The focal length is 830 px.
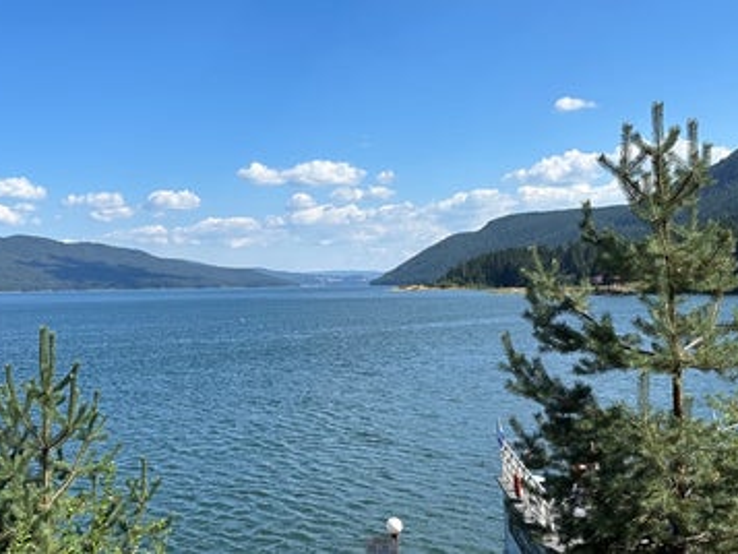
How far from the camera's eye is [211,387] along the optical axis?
191 ft

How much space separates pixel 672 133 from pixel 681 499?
4854mm

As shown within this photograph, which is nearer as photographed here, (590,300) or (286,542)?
(590,300)

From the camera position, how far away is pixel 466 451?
3614cm

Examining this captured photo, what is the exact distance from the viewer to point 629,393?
45390 mm

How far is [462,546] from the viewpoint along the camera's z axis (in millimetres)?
24672

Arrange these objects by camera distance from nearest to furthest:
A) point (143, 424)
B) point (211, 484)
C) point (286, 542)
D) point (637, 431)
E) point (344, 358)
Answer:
point (637, 431) → point (286, 542) → point (211, 484) → point (143, 424) → point (344, 358)

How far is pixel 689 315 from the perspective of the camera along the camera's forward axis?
38.7 feet

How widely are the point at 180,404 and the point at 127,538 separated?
39.5 metres

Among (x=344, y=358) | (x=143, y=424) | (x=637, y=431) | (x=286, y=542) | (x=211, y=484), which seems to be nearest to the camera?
(x=637, y=431)

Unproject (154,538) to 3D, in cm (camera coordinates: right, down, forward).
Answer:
(-340, 414, 1290)

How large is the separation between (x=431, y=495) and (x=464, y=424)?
1284cm

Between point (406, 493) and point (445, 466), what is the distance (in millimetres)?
4067

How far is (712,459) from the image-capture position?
1143cm

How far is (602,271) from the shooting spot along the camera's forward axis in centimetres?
1235

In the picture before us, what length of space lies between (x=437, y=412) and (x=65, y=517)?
35.6 m

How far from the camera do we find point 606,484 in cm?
1147

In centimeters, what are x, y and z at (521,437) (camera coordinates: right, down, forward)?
(224, 238, 1260)

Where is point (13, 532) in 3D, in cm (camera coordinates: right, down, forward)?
(-469, 337, 1061)

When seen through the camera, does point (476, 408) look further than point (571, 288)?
Yes

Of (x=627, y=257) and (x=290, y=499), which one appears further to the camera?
(x=290, y=499)

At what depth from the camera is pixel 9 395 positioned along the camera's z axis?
11.0 metres

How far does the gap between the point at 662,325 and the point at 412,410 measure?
36.0 m
